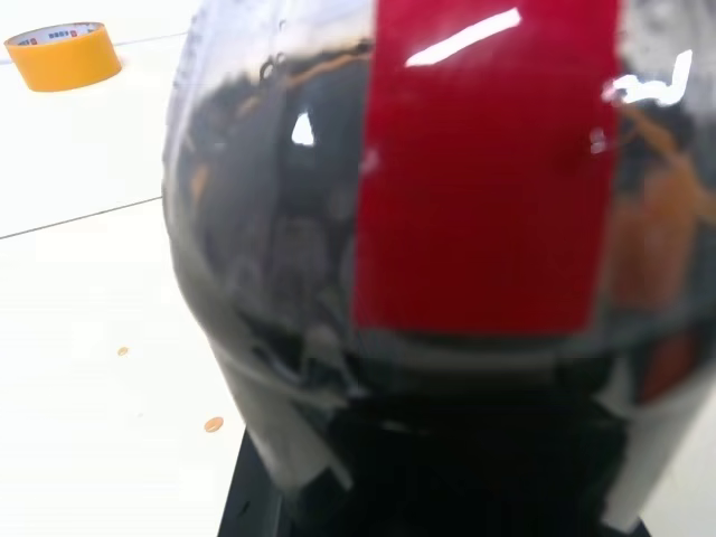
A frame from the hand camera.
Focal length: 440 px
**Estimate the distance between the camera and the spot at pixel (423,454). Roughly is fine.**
Estimated at 8 centimetres.

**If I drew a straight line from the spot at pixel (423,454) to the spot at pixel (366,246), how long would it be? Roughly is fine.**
That's roughly 4 centimetres.

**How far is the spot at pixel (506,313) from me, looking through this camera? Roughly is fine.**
Approximately 9 centimetres.

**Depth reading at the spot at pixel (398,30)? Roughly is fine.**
It's roughly 12 centimetres from the lens.

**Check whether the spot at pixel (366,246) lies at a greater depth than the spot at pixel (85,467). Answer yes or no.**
No.

